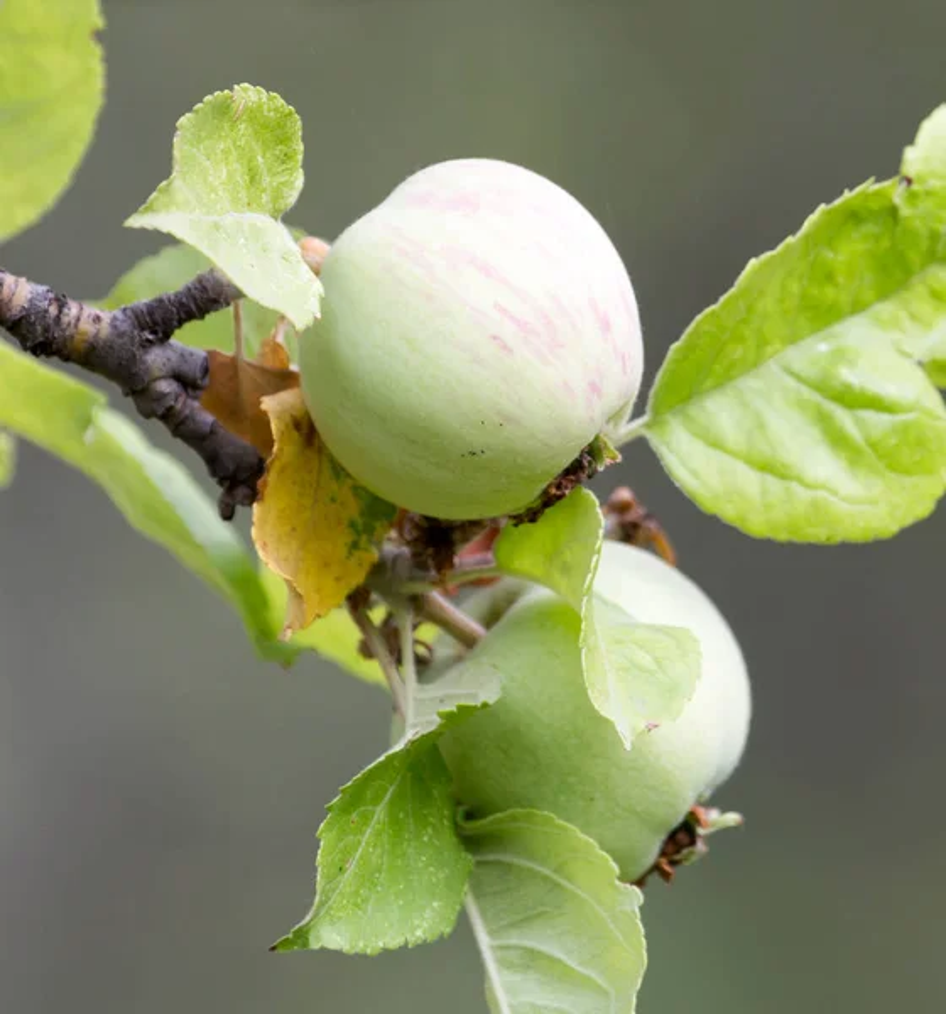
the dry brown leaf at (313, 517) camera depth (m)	0.362
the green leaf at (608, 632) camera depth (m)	0.348
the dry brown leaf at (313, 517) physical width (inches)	0.9
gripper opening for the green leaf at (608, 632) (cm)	2.5
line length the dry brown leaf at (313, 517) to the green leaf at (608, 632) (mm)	54
